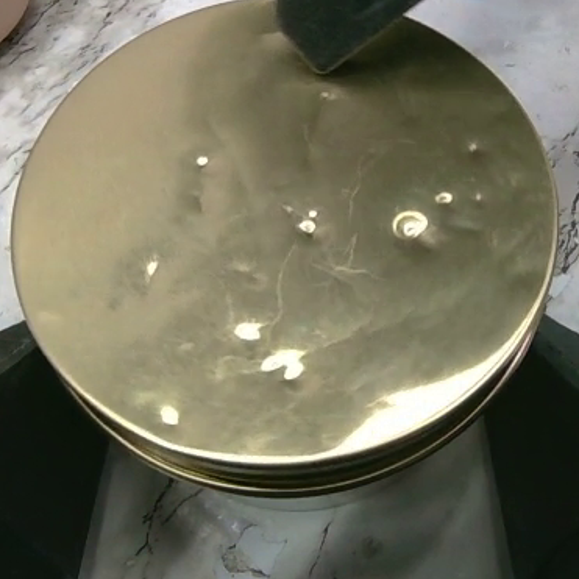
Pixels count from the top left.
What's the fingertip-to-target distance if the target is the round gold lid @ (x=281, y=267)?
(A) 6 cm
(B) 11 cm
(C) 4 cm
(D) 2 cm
A
